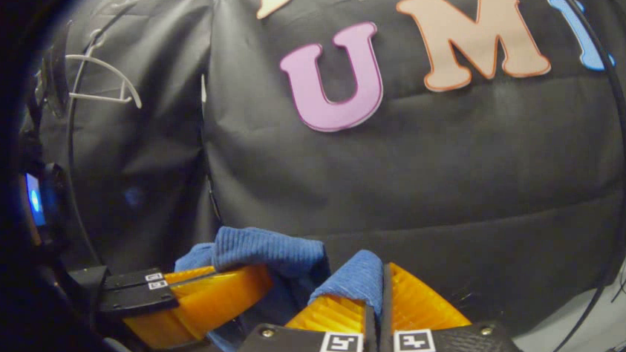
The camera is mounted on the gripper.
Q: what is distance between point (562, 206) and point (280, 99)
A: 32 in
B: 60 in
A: A
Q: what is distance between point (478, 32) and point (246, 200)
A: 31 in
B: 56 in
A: A
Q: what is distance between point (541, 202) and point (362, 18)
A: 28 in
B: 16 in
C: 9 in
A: A
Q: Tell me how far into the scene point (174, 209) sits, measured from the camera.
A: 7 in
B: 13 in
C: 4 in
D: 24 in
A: D
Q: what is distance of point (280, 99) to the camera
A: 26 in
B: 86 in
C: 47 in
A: A
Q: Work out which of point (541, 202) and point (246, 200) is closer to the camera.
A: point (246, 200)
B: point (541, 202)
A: B
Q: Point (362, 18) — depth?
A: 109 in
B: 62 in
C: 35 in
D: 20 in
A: D
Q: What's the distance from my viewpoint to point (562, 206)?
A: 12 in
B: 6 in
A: A
